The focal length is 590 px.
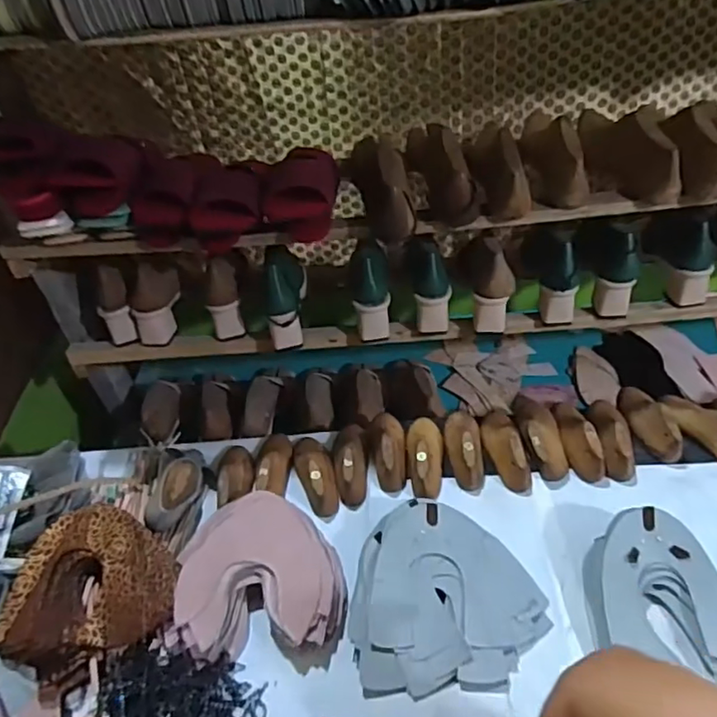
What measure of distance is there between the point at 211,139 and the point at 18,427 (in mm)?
680

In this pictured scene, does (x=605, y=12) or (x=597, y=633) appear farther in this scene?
(x=605, y=12)

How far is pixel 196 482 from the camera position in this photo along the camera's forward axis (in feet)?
2.759

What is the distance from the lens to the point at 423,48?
0.984m

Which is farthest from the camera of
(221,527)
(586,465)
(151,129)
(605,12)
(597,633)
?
(151,129)

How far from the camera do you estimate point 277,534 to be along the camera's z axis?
28.82 inches

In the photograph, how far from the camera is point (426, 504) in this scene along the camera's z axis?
0.746m

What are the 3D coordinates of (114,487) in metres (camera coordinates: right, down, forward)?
(-0.356, 0.188, 0.864)

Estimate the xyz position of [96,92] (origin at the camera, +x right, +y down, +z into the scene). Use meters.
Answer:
(-0.449, -0.456, 1.016)

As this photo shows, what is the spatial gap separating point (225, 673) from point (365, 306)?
0.516 metres

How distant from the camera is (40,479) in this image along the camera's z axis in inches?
33.62

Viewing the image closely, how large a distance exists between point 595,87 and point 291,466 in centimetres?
82.4

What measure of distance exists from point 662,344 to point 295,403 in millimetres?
753

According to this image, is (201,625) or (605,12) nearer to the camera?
(201,625)

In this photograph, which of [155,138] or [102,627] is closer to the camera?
[102,627]

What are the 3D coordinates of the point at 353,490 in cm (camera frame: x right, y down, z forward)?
(-0.6, 18.4, 82.6)

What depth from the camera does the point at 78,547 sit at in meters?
0.721

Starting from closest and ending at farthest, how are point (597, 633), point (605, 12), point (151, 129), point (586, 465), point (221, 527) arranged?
1. point (597, 633)
2. point (221, 527)
3. point (586, 465)
4. point (605, 12)
5. point (151, 129)

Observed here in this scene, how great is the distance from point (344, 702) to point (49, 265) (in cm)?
75.0

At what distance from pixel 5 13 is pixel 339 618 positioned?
0.772m

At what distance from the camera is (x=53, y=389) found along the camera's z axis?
1.298m

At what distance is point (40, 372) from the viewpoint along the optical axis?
4.135 feet

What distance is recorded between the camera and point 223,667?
0.670m
